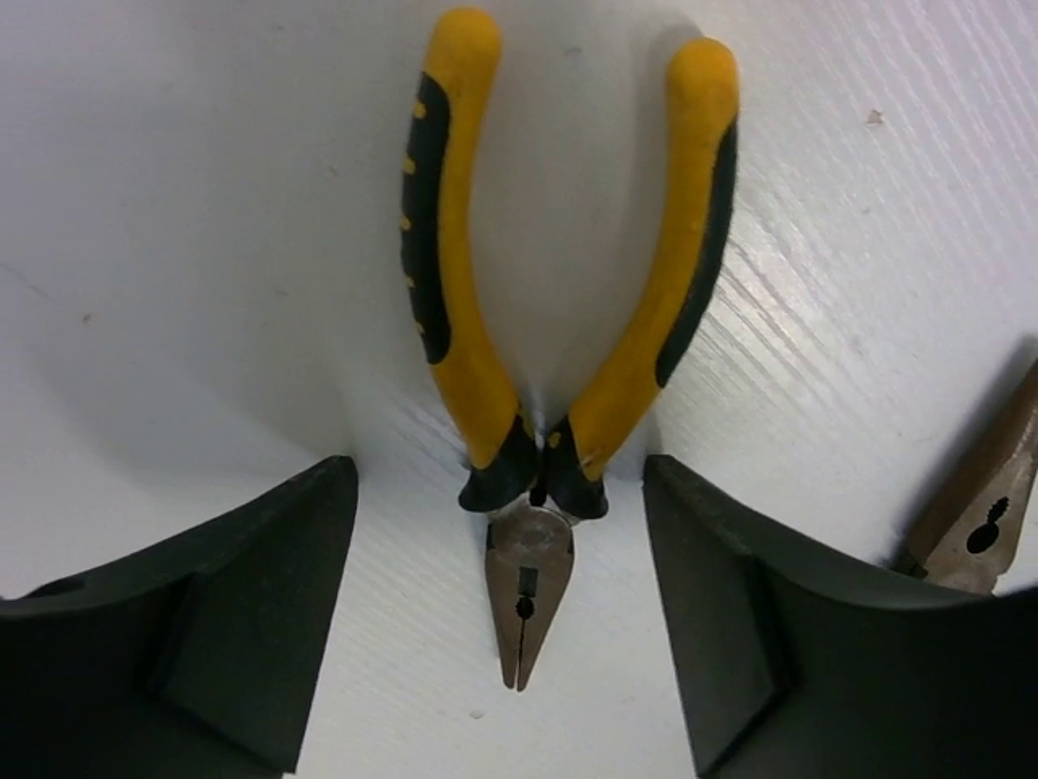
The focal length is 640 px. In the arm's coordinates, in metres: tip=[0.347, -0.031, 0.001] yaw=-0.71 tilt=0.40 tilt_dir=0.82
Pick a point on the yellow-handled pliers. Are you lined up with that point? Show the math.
Yellow-handled pliers: at (513, 474)
Going straight down, the gripper lands at: (498, 467)
Error right in the image ~ 0.003 m
Error up in the image ~ 0.007 m
Image right, in the arm's axes = (cos(yaw), sin(yaw)) = (cos(-0.71), sin(-0.71)) = (0.758, -0.652)
Image up, in the arm's axes = (-sin(yaw), cos(yaw)) = (0.652, 0.758)
Move = error right * image right + error up * image up = 0.003 * (0.758, -0.652) + 0.007 * (0.652, 0.758) = (0.007, 0.003) m
Goal = tip + move = (0.347, -0.031) + (0.007, 0.003) = (0.354, -0.028) m
Length of the move = sqrt(0.007**2 + 0.003**2) = 0.008 m
Lined up (within 0.02 m)? 0.008 < 0.02, so yes
